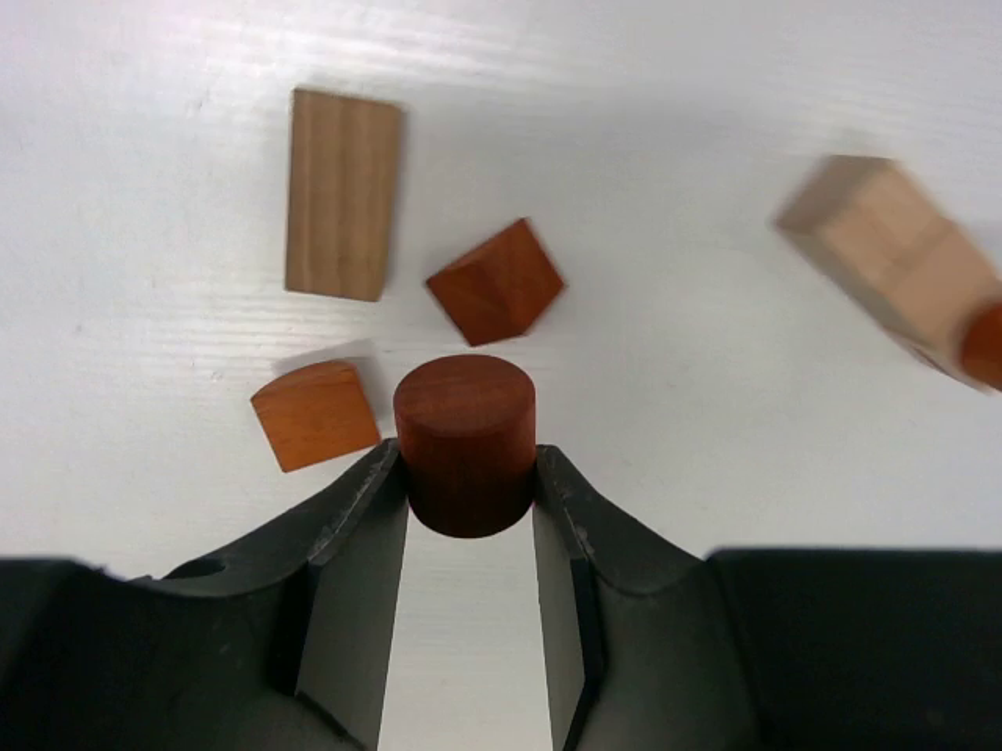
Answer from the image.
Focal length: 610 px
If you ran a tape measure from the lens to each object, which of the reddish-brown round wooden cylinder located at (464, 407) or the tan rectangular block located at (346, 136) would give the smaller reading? the reddish-brown round wooden cylinder
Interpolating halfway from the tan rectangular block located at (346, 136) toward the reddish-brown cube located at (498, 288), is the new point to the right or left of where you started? right
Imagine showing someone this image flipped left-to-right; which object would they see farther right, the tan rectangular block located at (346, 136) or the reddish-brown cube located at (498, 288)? the tan rectangular block
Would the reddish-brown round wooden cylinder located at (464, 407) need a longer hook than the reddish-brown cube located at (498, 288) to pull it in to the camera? no
